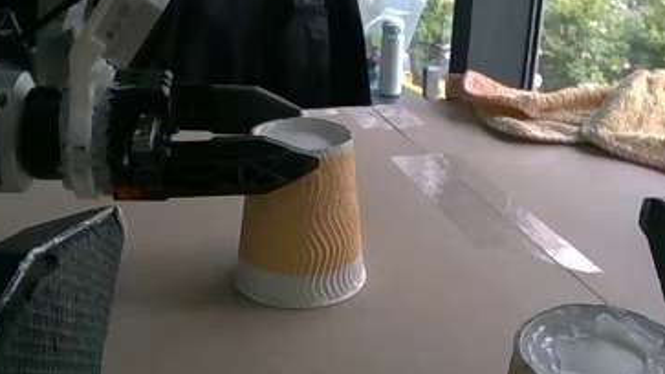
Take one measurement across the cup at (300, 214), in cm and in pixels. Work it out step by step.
Physical span ≈ 9.9 cm
Edges: (300, 118), (300, 307)
Span in the image = 307 - 118 = 189 px
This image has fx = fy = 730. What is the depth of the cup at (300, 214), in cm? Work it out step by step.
Depth = focal length * physical span / span in the image = 730 * 9.9 / 189 = 38.2 cm
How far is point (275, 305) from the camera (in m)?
0.374
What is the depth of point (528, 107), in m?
0.686
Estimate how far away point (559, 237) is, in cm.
45.4
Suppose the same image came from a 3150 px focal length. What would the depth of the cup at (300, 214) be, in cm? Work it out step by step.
Depth = focal length * physical span / span in the image = 3150 * 9.9 / 189 = 165.0 cm
